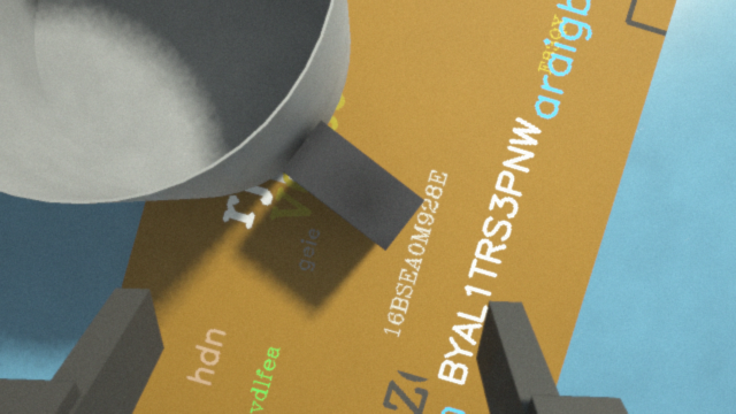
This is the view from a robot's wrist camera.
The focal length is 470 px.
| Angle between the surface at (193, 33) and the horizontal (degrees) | 0 |
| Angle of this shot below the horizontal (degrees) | 88 |
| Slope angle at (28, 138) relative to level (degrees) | 90 |
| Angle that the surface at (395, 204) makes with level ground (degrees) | 0 |
